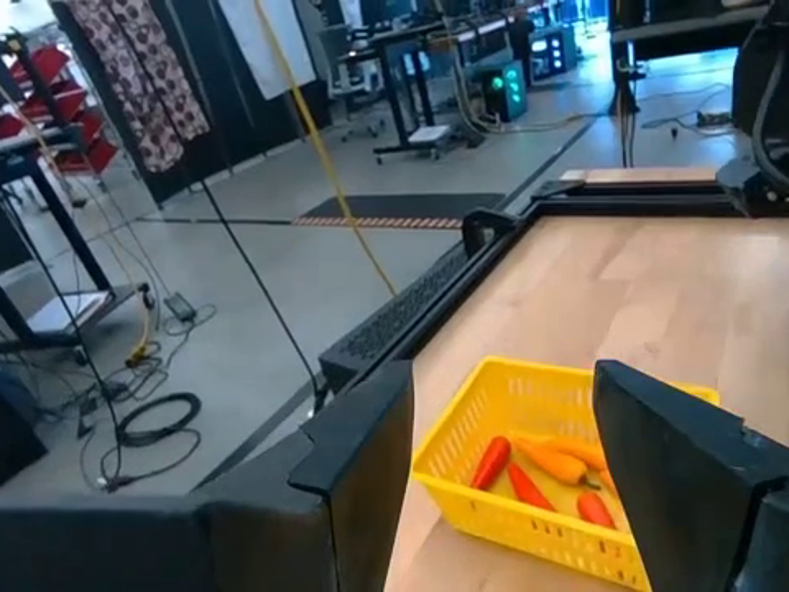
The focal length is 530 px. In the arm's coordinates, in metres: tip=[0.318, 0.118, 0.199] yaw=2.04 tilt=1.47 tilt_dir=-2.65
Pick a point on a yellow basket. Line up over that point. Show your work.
Yellow basket: pixel (520, 397)
Spot straight below the gripper: below the picture
Offset right in the picture ≈ 0.001 m
Offset up in the picture ≈ 0.212 m
Picture right, in the arm's axes = (cos(yaw), sin(yaw)) = (cos(2.04), sin(2.04)) = (-0.452, 0.892)
Picture up, in the arm's axes = (-sin(yaw), cos(yaw)) = (-0.892, -0.452)
Move = offset right × picture right + offset up × picture up = 0.001 × (-0.452, 0.892) + 0.212 × (-0.892, -0.452) = (-0.190, -0.095) m
Target = tip + move = (0.318, 0.118) + (-0.190, -0.095) = (0.128, 0.023) m
Distance to move = √((-0.190)² + (-0.095)²) = 0.212 m
Already lined up (within 0.02 m)? 0.212 ≥ 0.02, so no
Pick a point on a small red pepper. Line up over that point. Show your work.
Small red pepper: pixel (497, 453)
Spot straight below the gripper: below the picture
Offset right in the picture ≈ -0.021 m
Offset up in the picture ≈ 0.182 m
Picture right, in the arm's axes = (cos(yaw), sin(yaw)) = (cos(2.04), sin(2.04)) = (-0.452, 0.892)
Picture up, in the arm's axes = (-sin(yaw), cos(yaw)) = (-0.892, -0.452)
Move = offset right × picture right + offset up × picture up = -0.021 × (-0.452, 0.892) + 0.182 × (-0.892, -0.452) = (-0.153, -0.101) m
Target = tip + move = (0.318, 0.118) + (-0.153, -0.101) = (0.165, 0.017) m
Distance to move = √((-0.153)² + (-0.101)²) = 0.183 m
Already lined up (within 0.02 m)? 0.183 ≥ 0.02, so no
